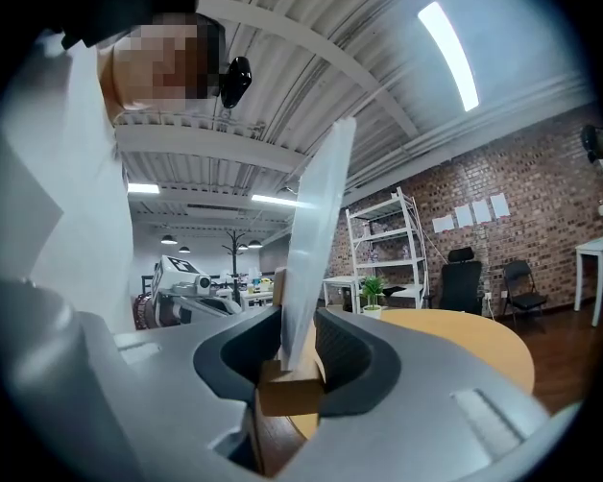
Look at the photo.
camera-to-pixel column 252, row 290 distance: 7 feet.
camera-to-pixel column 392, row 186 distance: 8 feet.
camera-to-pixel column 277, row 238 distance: 17 feet.
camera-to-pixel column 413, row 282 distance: 7 feet.
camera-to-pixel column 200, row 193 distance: 10 feet.
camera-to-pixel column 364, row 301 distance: 9 feet.
